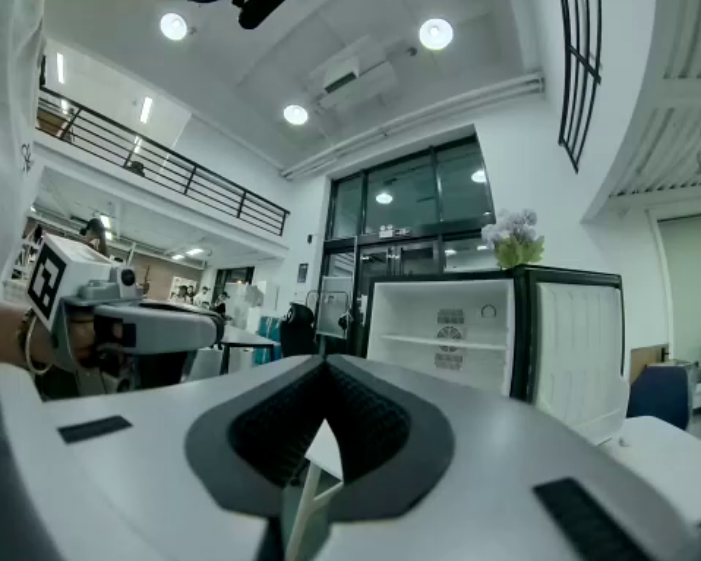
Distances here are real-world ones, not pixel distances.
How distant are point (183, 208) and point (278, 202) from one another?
2.35 meters

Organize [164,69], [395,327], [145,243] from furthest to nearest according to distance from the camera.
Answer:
1. [145,243]
2. [164,69]
3. [395,327]

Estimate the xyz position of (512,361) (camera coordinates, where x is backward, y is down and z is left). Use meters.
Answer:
(-0.448, 0.192, -0.370)

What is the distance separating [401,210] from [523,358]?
4.18 metres

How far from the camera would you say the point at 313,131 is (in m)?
4.59

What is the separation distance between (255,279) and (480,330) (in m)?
5.65

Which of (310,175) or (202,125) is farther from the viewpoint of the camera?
(310,175)

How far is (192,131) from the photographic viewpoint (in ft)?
10.85

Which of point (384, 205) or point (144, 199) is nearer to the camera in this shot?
point (144, 199)

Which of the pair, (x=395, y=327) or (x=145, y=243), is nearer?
(x=395, y=327)

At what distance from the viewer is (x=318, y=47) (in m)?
2.63

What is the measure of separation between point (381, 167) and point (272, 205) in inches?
108.57

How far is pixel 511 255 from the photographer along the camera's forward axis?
0.46m

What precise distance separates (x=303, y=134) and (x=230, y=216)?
2788 mm

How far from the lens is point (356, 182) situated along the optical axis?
4921mm

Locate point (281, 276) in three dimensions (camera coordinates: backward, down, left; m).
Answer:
(-5.043, -0.082, 1.614)

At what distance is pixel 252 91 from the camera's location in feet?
11.05

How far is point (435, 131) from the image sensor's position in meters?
3.70

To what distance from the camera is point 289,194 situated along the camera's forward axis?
5.41m

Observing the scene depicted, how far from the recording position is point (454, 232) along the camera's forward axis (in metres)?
3.58

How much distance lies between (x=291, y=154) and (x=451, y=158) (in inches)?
158.08

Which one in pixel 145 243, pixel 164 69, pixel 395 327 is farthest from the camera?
pixel 145 243

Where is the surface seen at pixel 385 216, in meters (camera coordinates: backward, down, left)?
(-4.391, -1.309, -0.738)
